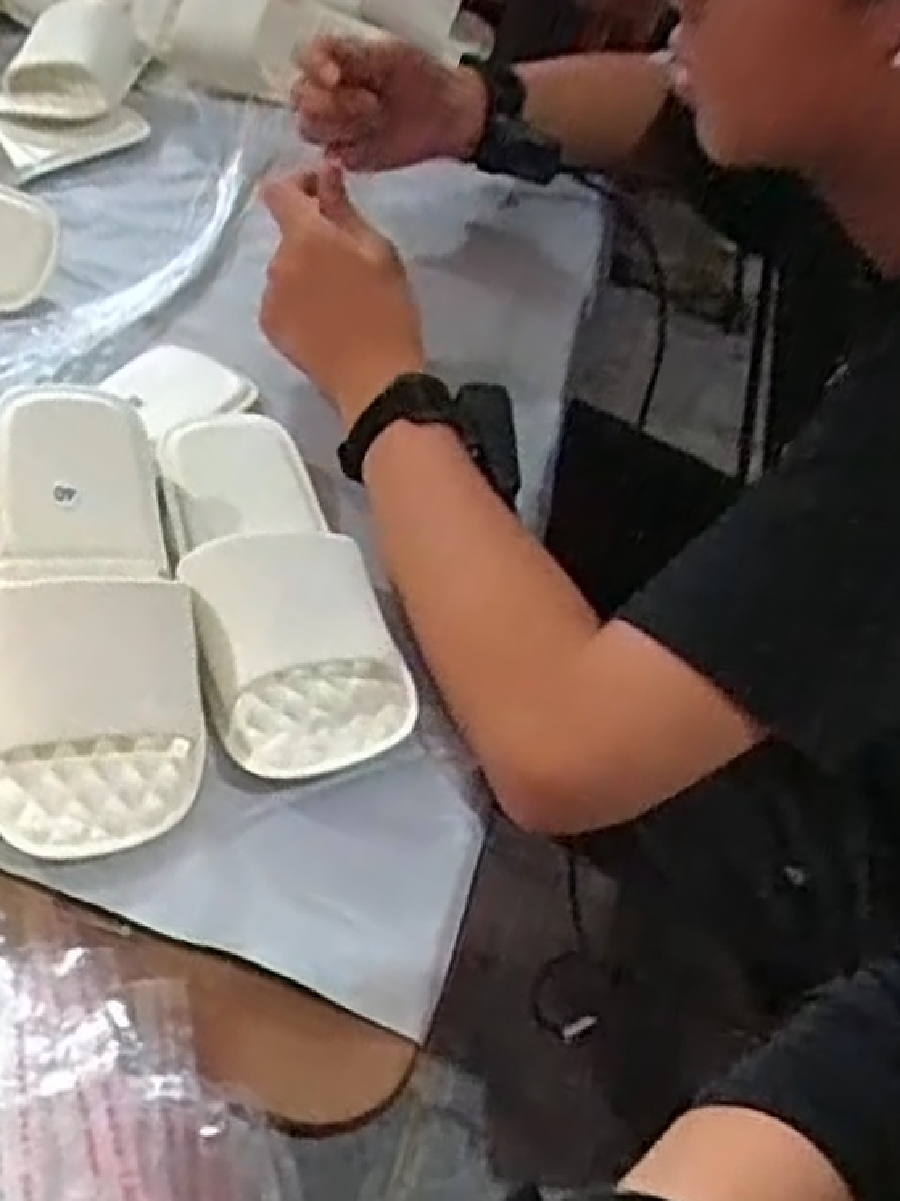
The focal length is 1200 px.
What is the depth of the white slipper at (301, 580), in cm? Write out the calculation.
Opposite edges: (195, 421), (341, 770)
True span across the view: about 19.3 cm
Span in the image = sqrt((341 - 195)^2 + (770 - 421)^2) = 378 px
Distance from the camera = focal length * true span / span in the image = 1200 * 19.3 / 378 = 61.3 cm
